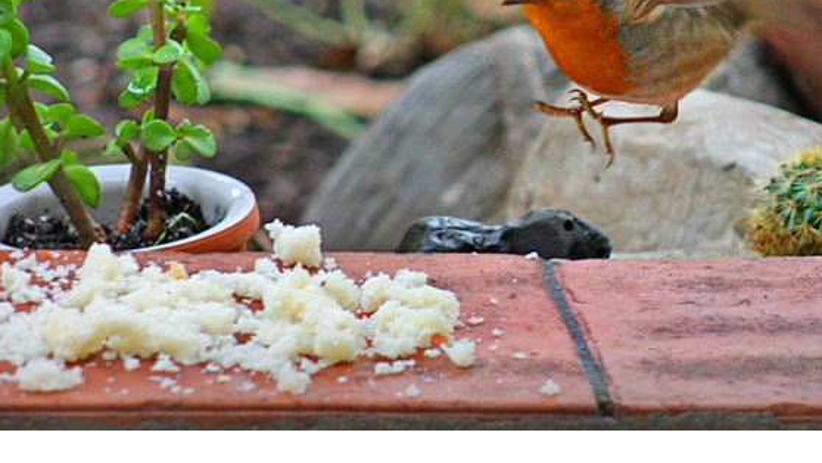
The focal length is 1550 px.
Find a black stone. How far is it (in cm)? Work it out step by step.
Pixel: (510, 236)
Edge pixels: (404, 235), (609, 241)
Apparent span = √((609 - 404)² + (241 - 235)²) = 205 px
Real span ≈ 8.4 cm
Distance = focal length · real span / apparent span = 1550 · 8.4 / 205 = 63.5 cm
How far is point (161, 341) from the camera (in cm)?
52.8
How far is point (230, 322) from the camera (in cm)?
54.4
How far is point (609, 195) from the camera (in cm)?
75.0
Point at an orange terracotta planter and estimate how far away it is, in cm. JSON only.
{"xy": [193, 183], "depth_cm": 64.9}
